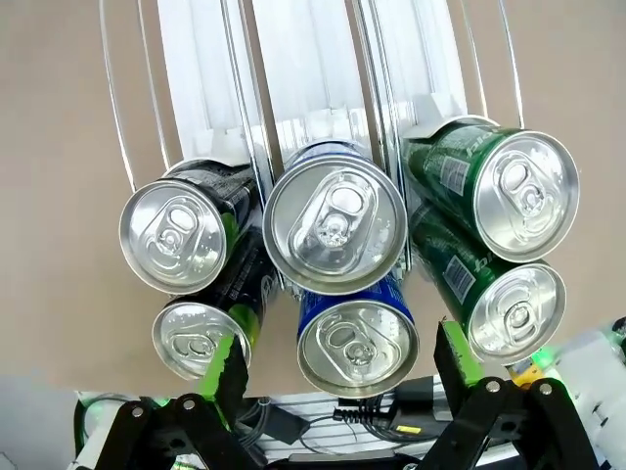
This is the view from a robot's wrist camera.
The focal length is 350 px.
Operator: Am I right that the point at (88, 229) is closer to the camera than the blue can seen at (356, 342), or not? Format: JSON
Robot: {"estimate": false}
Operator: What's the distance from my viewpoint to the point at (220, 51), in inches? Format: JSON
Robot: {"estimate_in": 8.9}
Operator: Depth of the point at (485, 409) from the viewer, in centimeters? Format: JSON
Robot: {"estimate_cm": 8.3}
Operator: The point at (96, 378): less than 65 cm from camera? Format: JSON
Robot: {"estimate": true}
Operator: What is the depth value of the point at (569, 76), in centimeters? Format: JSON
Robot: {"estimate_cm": 22.3}
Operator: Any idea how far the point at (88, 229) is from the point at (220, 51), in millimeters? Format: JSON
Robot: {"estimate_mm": 196}
